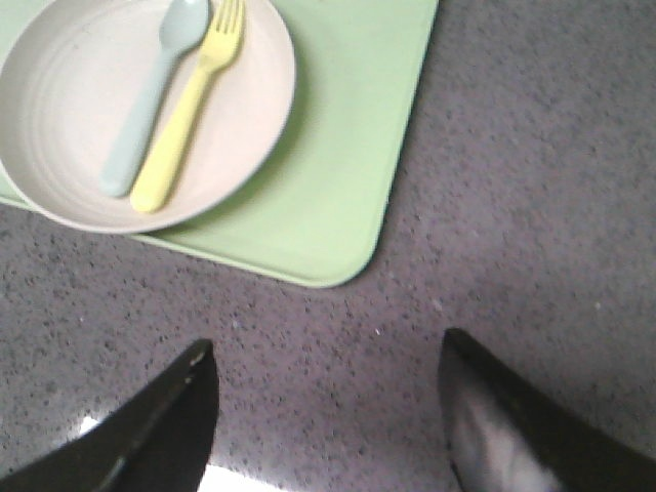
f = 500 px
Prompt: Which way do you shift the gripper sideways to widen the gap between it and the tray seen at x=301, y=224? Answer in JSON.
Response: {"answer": "right"}

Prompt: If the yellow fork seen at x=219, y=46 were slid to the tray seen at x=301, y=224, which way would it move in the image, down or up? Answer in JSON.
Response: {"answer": "down"}

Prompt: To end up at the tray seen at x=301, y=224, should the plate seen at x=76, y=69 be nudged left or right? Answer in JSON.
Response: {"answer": "right"}

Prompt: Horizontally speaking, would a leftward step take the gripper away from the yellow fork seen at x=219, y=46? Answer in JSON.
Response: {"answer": false}

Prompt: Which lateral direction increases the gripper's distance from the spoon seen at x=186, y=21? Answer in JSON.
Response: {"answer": "right"}

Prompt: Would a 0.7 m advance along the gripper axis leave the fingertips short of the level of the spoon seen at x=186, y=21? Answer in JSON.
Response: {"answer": false}

